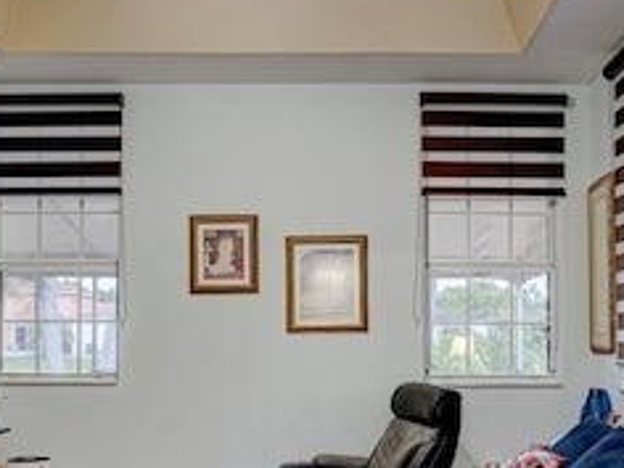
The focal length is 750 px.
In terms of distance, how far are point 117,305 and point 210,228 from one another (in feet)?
2.35

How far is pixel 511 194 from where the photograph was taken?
435 cm

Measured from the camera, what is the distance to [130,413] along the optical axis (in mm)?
4354

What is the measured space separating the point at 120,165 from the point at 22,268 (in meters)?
0.87

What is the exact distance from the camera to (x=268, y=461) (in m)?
4.27

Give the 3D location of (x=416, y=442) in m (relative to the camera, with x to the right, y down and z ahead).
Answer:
(0.49, 0.99, 3.40)

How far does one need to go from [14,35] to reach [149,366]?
1.92m

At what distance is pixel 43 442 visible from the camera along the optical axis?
437 centimetres

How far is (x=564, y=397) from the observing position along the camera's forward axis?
13.8ft

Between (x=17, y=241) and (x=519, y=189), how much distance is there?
119 inches

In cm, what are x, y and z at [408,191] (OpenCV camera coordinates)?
(57, -23, 441)

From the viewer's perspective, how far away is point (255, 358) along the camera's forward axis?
4.34m

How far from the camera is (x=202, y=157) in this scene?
4.51m

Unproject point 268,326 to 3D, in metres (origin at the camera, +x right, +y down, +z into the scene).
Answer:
(-0.25, 0.56, 4.36)

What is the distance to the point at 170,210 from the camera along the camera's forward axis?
448 centimetres

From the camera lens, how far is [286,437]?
14.1 ft

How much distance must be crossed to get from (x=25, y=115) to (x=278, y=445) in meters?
2.44

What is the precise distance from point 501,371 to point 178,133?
7.77ft
